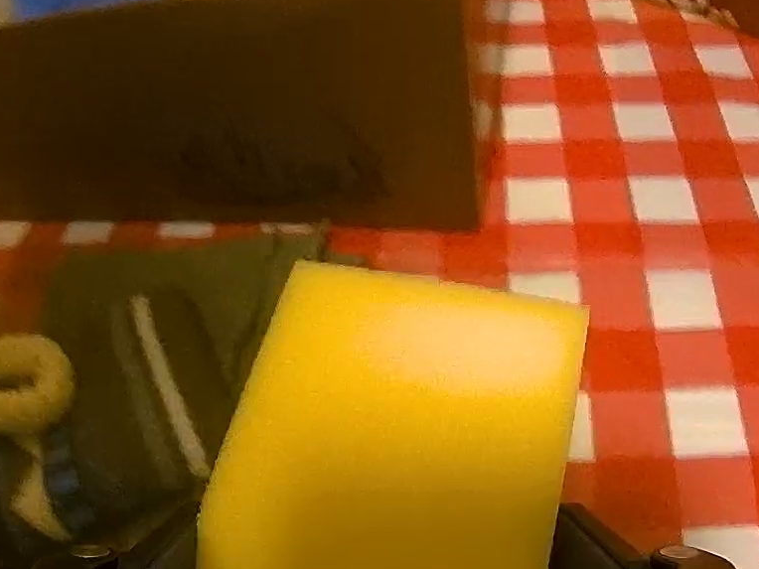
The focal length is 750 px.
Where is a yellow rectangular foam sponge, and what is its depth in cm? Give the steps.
Position in the image: (376, 527)
Edges: (209, 484), (548, 545)
Apparent size = √((548 − 209)² + (545 − 484)²) = 344 px
Real size ≈ 6.0 cm
Depth = focal length × real size ÷ apparent size = 750 × 6.0 ÷ 344 = 13.1 cm
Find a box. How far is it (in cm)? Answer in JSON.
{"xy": [332, 88], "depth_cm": 25.8}
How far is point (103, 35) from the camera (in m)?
0.25
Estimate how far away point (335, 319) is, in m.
0.14
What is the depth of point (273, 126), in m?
0.28
